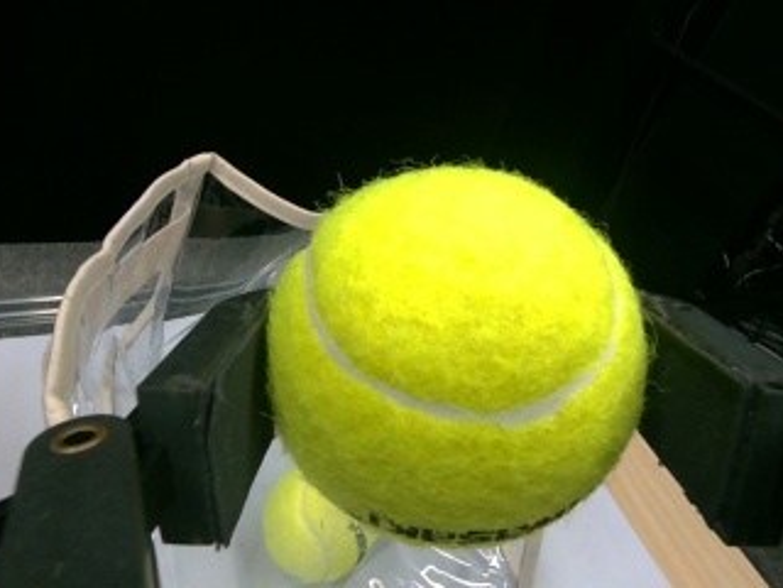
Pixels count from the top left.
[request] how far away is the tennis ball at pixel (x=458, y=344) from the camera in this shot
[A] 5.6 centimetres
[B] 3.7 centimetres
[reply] [A] 5.6 centimetres
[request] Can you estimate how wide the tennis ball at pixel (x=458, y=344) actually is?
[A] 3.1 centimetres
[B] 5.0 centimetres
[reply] [B] 5.0 centimetres
